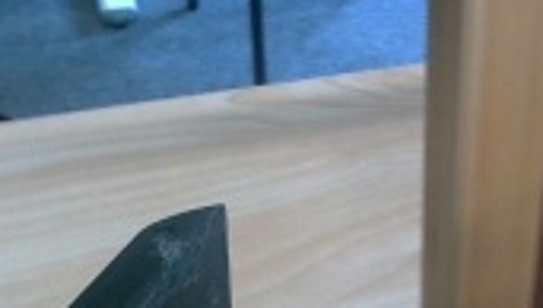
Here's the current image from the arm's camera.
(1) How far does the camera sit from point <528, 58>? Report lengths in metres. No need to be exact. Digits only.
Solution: 0.11
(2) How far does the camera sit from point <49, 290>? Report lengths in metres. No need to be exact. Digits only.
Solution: 0.28
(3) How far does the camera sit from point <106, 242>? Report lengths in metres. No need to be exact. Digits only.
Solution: 0.30
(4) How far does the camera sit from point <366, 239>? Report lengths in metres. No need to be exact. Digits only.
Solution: 0.31
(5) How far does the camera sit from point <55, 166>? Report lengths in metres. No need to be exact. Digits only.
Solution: 0.33
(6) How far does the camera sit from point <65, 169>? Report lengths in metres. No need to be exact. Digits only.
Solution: 0.33
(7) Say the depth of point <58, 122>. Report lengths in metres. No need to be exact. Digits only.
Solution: 0.35
